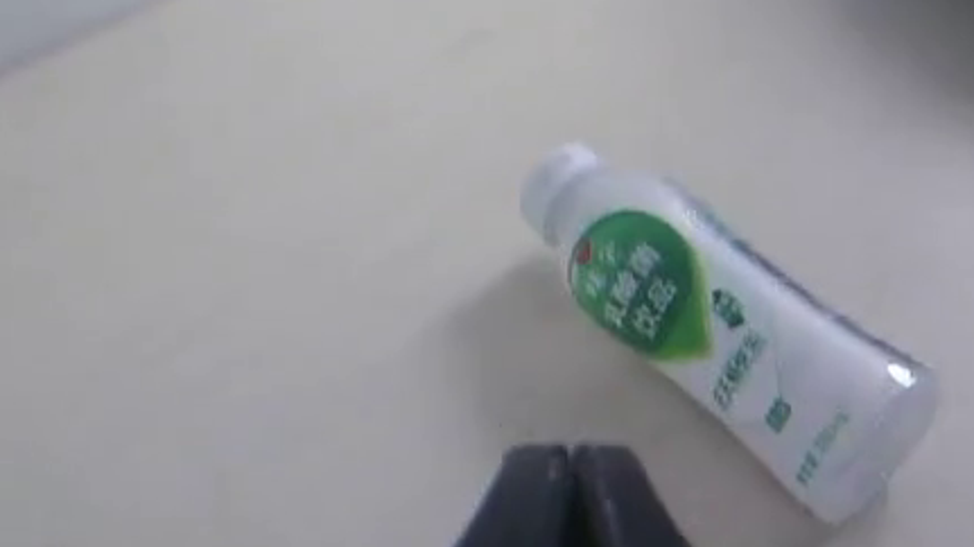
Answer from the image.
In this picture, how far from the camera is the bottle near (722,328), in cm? 39.0 cm
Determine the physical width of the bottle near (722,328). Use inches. 2.2 in
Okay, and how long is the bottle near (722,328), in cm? 18.3 cm
